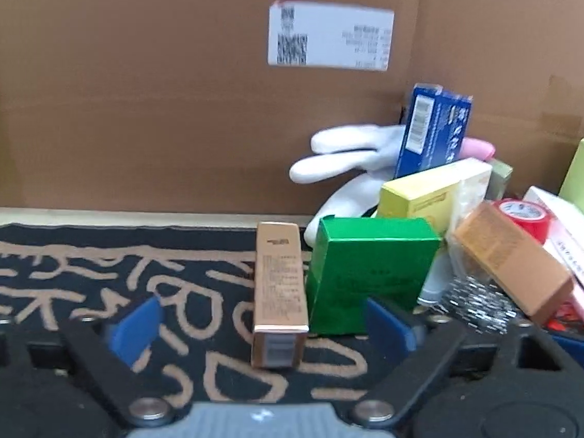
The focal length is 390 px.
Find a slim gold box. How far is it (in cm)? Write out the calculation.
Position in the image: (281, 288)
Edges: (254, 295), (305, 297)
Size in the image = √((305 - 254)² + (297 - 295)²) = 51 px
Physical size ≈ 2.4 cm
Distance from the camera = focal length · physical size / size in the image = 390 · 2.4 / 51 = 18.4 cm
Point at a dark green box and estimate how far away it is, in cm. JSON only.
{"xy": [371, 273], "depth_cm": 17.8}
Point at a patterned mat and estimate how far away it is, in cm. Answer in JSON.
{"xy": [28, 283], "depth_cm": 20.3}
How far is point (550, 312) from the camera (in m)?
0.154
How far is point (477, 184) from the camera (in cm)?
24.3
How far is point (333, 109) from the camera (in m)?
0.251
